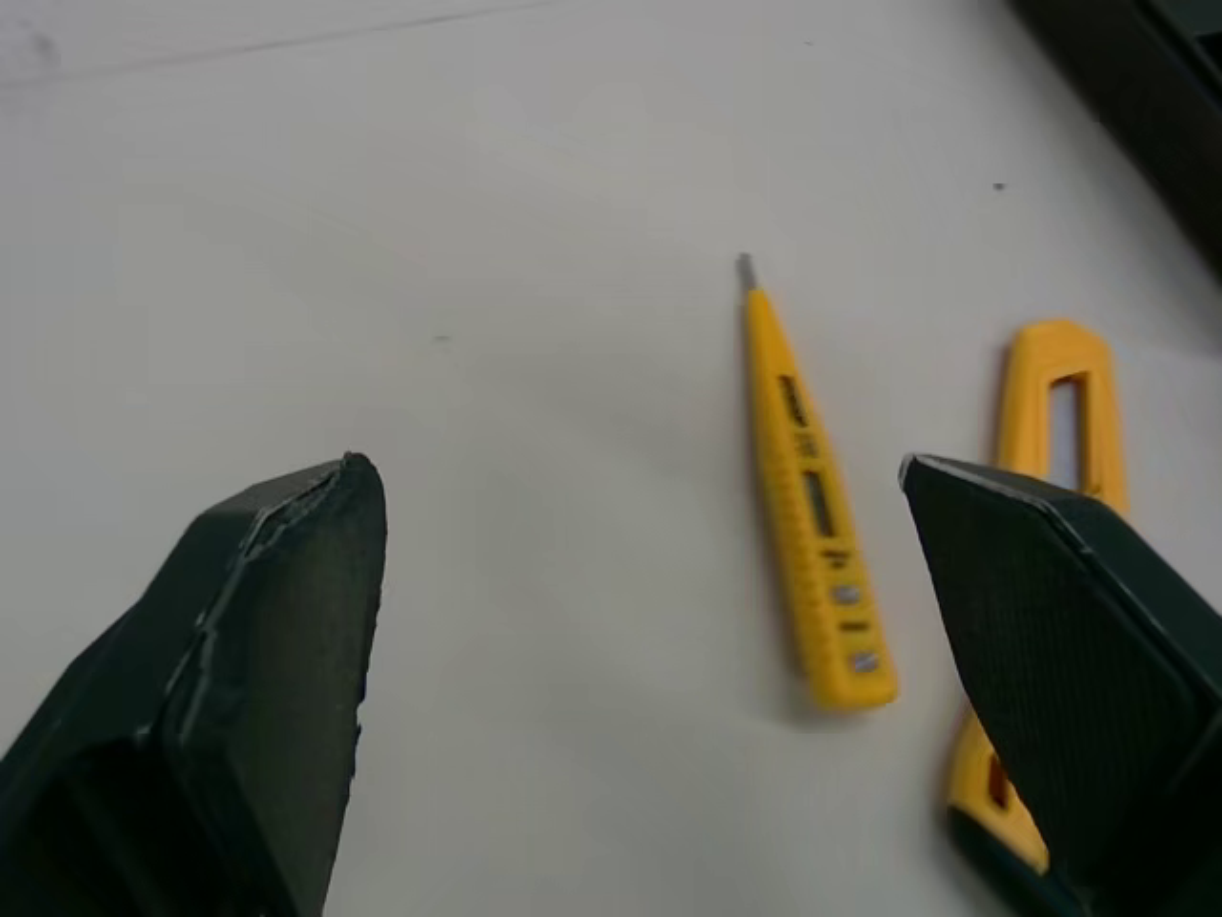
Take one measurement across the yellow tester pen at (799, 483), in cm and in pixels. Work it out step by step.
Actual size ≈ 1.7 cm
Endpoints: (764, 493), (839, 473)
Size in the image = √((839 - 764)² + (493 - 473)²) = 78 px
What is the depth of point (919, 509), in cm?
9.8
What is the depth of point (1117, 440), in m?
0.174
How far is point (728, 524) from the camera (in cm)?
17.1
